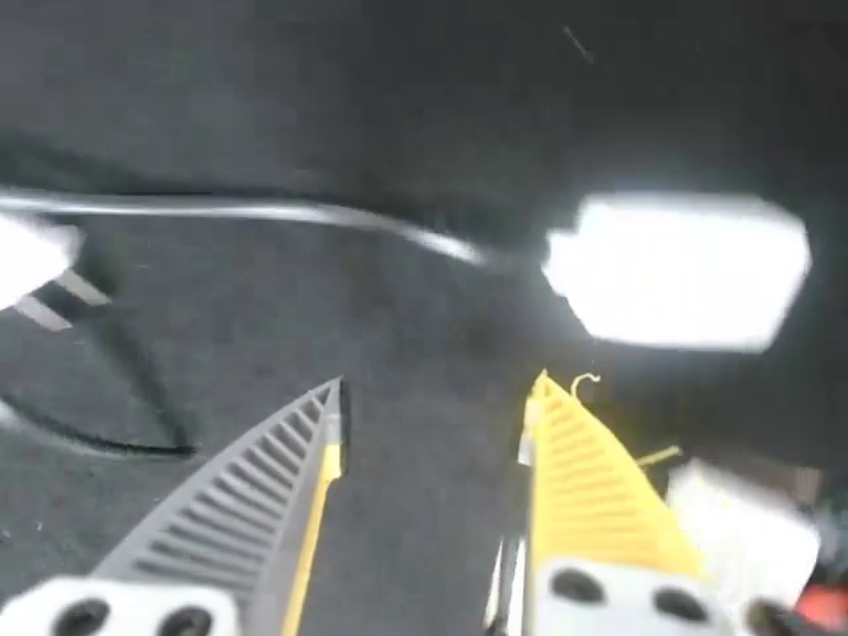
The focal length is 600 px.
longest extent of the bright blurred block: 7.3 cm
